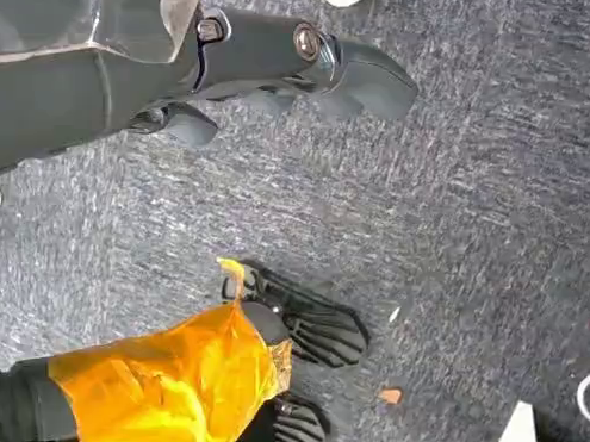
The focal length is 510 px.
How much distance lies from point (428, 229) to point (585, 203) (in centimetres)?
17.7

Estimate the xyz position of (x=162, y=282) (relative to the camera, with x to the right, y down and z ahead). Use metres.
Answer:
(-0.225, 0.106, 0.857)

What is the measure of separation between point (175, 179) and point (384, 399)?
0.460 m

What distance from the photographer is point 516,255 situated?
0.624m

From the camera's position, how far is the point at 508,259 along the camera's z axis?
2.061 ft

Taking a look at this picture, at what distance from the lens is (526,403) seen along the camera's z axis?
0.661m

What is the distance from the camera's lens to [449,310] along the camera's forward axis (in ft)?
2.204

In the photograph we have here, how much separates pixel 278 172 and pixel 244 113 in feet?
0.309

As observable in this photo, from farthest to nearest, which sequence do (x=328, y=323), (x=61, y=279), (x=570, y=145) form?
(x=61, y=279)
(x=328, y=323)
(x=570, y=145)

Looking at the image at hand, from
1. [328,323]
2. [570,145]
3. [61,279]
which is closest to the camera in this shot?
[570,145]

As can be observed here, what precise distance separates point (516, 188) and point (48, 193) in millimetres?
773

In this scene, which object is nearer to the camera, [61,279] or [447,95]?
[447,95]

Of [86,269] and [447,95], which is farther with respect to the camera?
[86,269]

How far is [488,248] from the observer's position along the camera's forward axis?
0.634 m

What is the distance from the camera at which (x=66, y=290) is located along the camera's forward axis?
95.9cm

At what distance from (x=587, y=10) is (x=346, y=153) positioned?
0.301 metres

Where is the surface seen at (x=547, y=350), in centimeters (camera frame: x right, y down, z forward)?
(31.5, 16.3, 63.6)

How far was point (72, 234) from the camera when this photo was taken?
0.915m

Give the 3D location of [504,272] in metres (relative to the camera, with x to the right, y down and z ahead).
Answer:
(0.258, 0.064, 0.633)

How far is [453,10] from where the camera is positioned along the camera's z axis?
59.0cm

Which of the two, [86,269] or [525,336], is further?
[86,269]

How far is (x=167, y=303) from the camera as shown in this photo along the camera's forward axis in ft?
2.834

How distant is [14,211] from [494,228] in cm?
85.2
